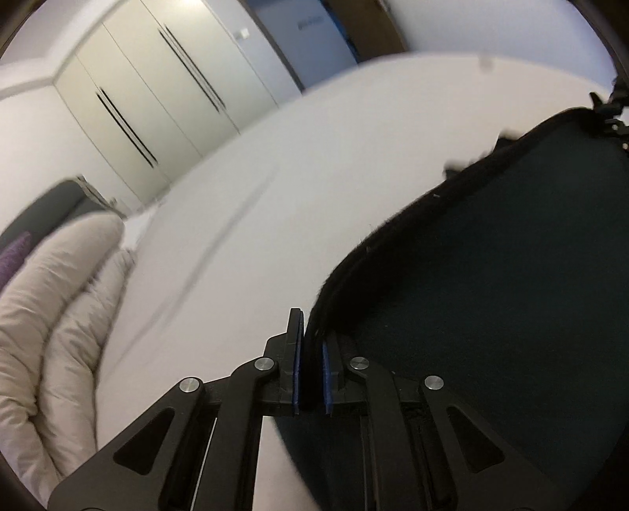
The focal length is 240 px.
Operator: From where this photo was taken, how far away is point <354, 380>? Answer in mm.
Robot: 77 mm
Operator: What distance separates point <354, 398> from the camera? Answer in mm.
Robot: 69 mm
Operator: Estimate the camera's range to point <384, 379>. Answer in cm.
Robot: 7.2 cm
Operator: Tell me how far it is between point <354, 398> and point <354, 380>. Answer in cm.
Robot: 0.9 cm
